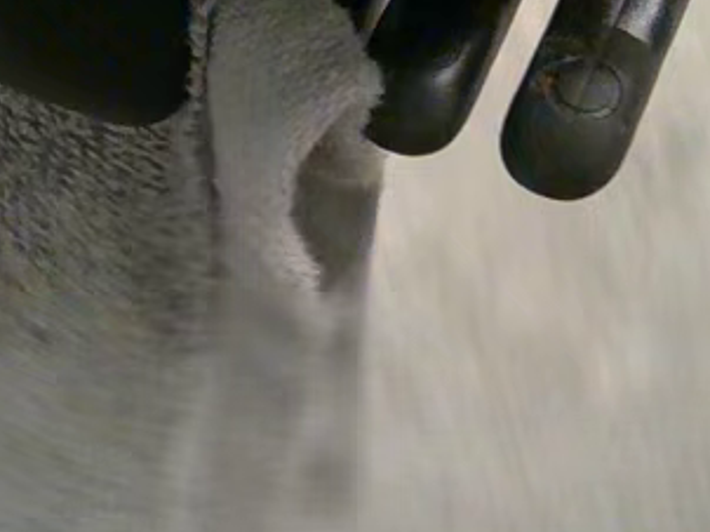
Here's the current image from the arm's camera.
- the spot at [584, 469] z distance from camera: 73.3 centimetres
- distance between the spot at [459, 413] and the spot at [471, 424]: 1.3 centimetres
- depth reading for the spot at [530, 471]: 73.8 centimetres
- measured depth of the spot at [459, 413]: 72.0 centimetres
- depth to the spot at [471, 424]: 72.4 centimetres
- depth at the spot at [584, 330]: 68.1 centimetres
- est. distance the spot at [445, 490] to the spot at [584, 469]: 10.6 centimetres
